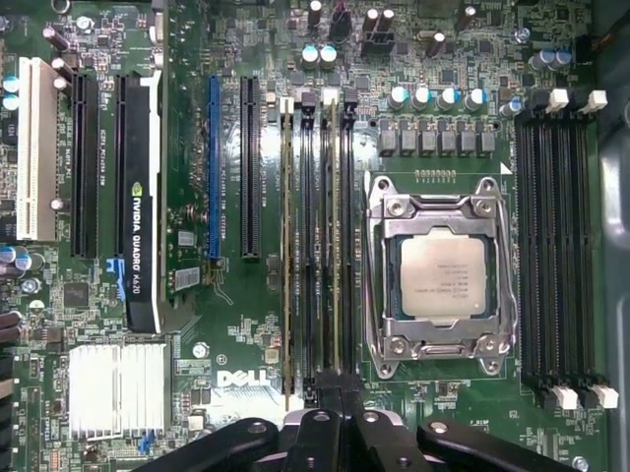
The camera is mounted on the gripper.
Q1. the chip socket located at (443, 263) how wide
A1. 4.4 cm

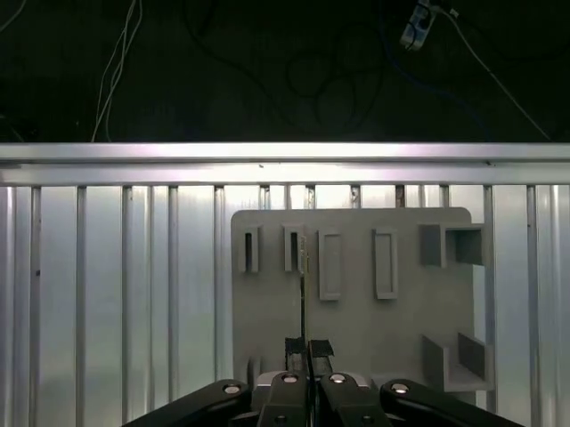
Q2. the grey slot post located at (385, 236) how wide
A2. 1.9 cm

